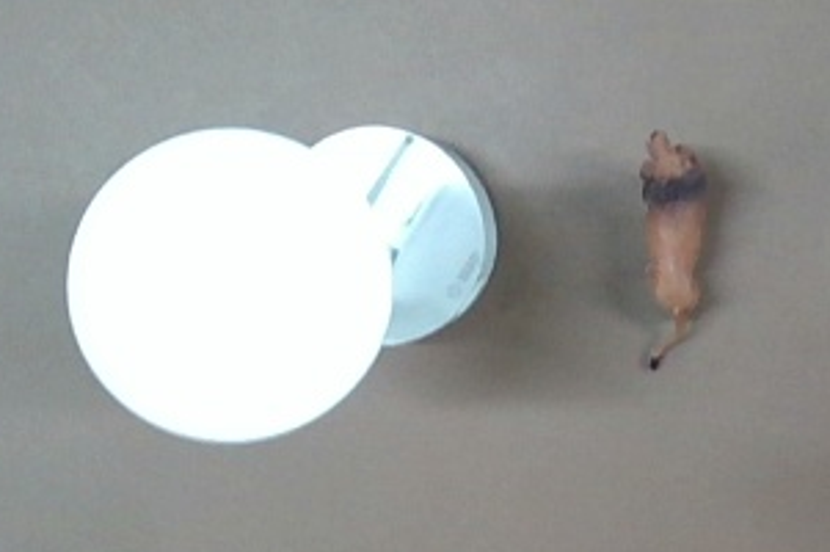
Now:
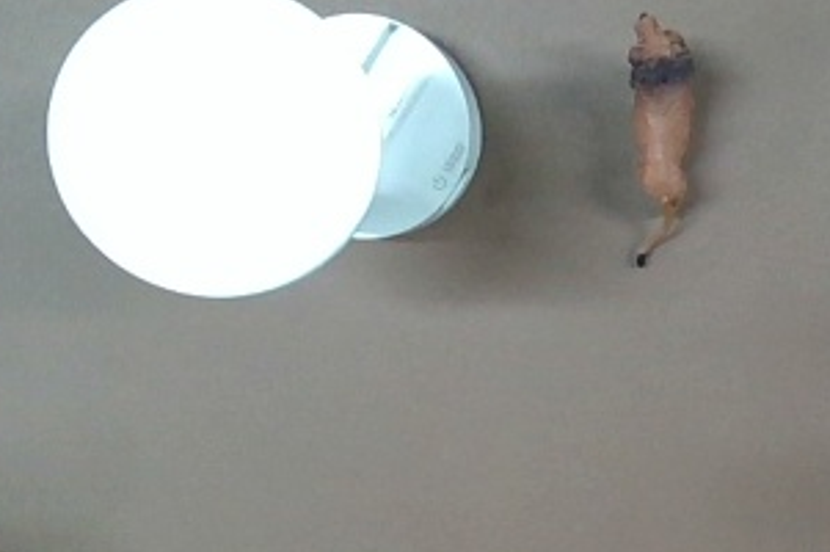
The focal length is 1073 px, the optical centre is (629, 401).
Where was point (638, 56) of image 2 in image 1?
[649, 173]
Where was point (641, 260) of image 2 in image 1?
[654, 363]
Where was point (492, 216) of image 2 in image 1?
[507, 321]
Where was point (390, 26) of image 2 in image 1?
[405, 140]
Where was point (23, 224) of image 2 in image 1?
[50, 325]
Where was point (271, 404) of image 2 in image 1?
[289, 501]
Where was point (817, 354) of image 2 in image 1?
[829, 457]
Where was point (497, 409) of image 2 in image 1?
[511, 509]
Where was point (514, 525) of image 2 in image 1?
out of view
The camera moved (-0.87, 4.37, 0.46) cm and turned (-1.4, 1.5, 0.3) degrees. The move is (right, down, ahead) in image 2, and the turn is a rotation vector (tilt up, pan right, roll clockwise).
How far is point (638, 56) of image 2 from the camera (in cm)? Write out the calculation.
Match in image 1: (649, 173)
Lens distortion: small
Corrected for the turn = (649, 173) rotated by (1.4, -1.5, -0.3) degrees = (620, 145)
Disparity in y = 145 - 56 = 89 px
Pixels from centre = 145 - 401 = -256 px
Depth = (focal length * move down - pixels from centre * move ahead) / disparity = (1073 * 4.37 - (-256) * 0.46) / 89 = (4689.01 - (-117.76)) / 89 = 4806.77 / 89 = 54.0 cm
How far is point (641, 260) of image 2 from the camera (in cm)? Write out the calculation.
Match in image 1: (654, 363)
Lens distortion: small
Corrected for the turn = (654, 363) rotated by (1.4, -1.5, -0.3) degrees = (626, 337)
Disparity in y = 337 - 260 = 77 px
Pixels from centre = 337 - 401 = -64 px
Depth = (focal length * move down - pixels from centre * move ahead) / disparity = (1073 * 4.37 - (-64) * 0.46) / 77 = (4689.01 - (-29.44)) / 77 = 4718.45 / 77 = 61.3 cm
